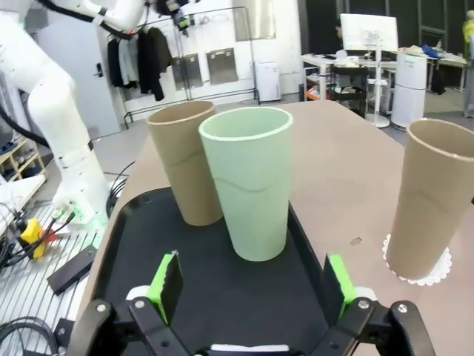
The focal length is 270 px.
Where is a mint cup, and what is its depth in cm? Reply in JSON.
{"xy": [247, 142], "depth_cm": 20.6}
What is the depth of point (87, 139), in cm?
60.4
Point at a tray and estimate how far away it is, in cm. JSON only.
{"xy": [235, 300], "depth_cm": 25.9}
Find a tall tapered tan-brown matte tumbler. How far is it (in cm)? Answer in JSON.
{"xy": [437, 190], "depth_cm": 17.0}
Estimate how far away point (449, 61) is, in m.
3.380
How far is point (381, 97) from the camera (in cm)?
300.0
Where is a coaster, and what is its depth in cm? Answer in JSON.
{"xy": [440, 272], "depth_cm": 23.5}
